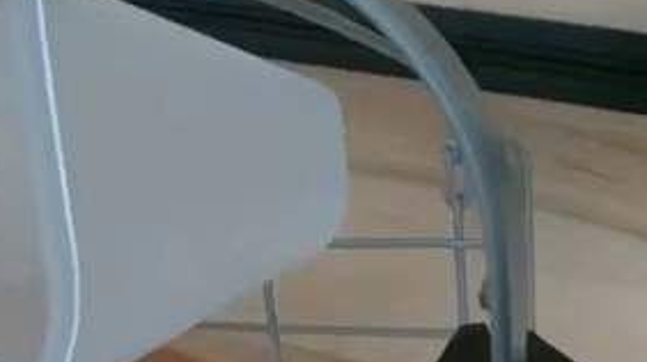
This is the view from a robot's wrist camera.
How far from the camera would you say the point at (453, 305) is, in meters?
Roughly 0.231 m.
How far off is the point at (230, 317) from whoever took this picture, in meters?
Roughly 0.268 m.
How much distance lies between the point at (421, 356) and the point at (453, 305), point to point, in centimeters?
Roughly 2.2 cm.
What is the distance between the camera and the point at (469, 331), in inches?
Roughly 3.9 in.
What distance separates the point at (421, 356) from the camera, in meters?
Roughly 0.239 m.
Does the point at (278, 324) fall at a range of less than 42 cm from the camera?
Yep.
